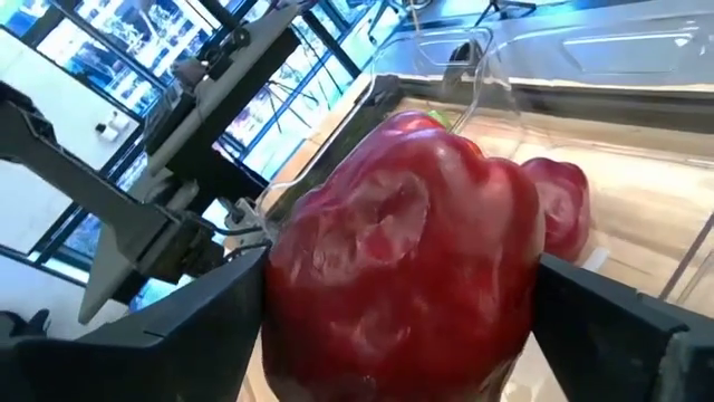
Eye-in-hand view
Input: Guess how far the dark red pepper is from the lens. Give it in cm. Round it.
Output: Roughly 8 cm.
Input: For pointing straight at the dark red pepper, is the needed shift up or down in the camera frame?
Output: Up.
